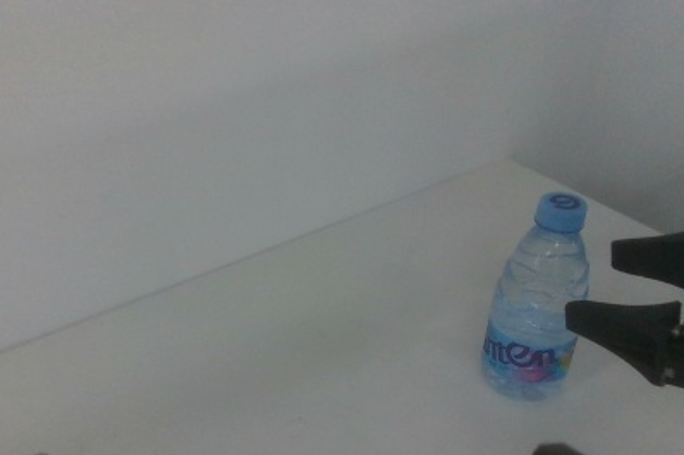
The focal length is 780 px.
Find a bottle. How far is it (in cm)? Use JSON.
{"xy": [543, 280], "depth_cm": 53.2}
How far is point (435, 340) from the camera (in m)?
0.662
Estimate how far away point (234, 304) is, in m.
0.711
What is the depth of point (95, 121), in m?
0.604
